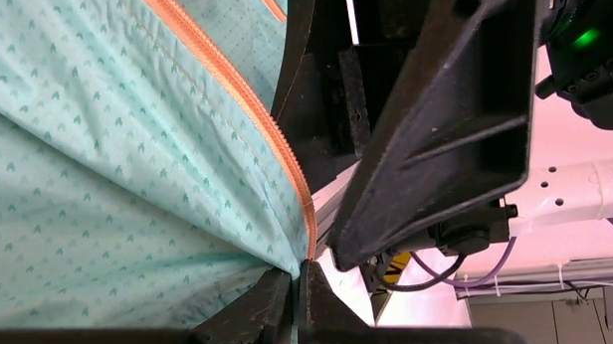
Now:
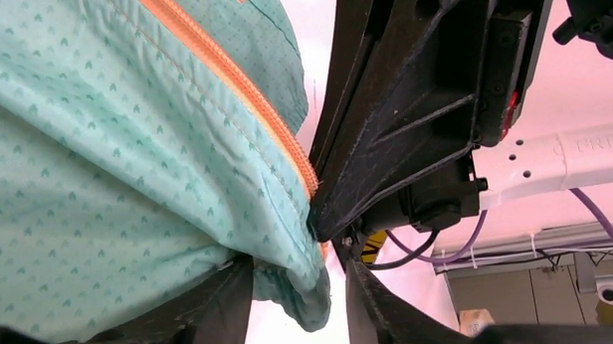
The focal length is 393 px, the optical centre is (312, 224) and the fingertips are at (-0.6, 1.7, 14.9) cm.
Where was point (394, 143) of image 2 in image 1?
[433, 166]
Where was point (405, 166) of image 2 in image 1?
[447, 197]
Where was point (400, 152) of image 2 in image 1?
[441, 179]
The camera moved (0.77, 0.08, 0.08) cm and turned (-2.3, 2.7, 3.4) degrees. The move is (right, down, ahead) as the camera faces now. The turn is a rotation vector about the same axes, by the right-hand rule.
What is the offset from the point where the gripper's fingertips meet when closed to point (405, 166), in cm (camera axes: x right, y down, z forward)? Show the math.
In image 1: (447, 197)
Lens distortion: small
Without the rotation = (447, 197) rotated by (2.3, -2.7, -3.4) degrees = (425, 174)
Disparity in x = 425 − 405 = 20 px
Pixels from centre = 425 − 312 = 113 px
Depth = (focal length × move right − pixels from centre × move ahead) / disparity = (393 × 0.77 − 113 × 0.08) / 20 = (302.61 − 9.04) / 20 = 293.57 / 20 = 14.7 cm
Right of the camera = (x − centre x) × depth / focal length = (405 − 312) × 14.7 / 393 = 3.5 cm
Down from the camera = (y − centre y) × depth / focal length = (166 − 224) × 14.7 / 393 = -2.2 cm
From the fingertips = (right, down, depth) − fingertips = (3.5, -2.2, 14.7) − (-0.6, 1.7, 14.9) = (4.1, -3.9, -0.2) cm
Between the fingers? no
